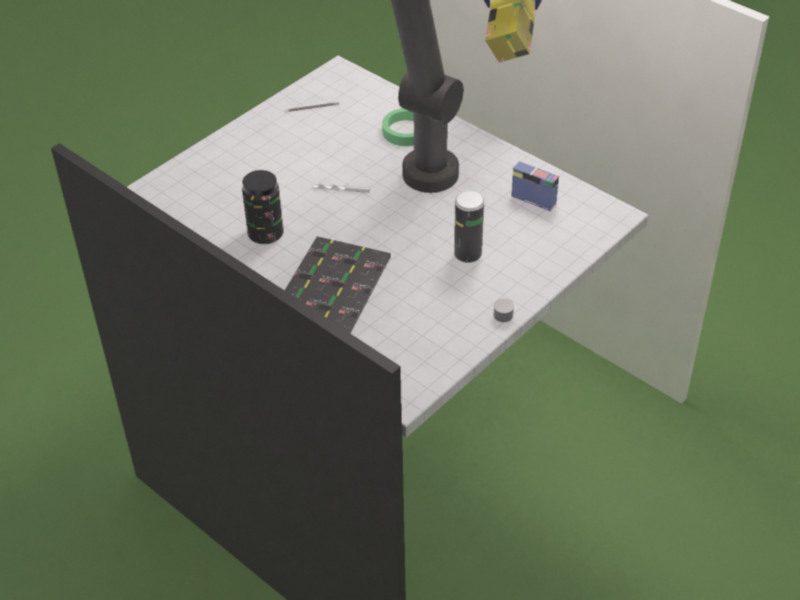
Input: Measure the book near column 338, row 279 to the spot at pixel column 617, row 153, straight line. Report lengths in m.
Output: Looks like 0.85 meters.
Input: For this image, is the can near column 468, row 226 less than 4 meters away from the camera? Reply YES or NO.
Output: YES
Input: what depth is the cylinder near column 503, row 310 at
Report lengths in m.
Output: Depth: 2.24 meters.
Input: Tell me how far into the scene the book near column 338, row 279 sits, measured from the camera. Report lengths in m.
Output: About 2.32 meters.
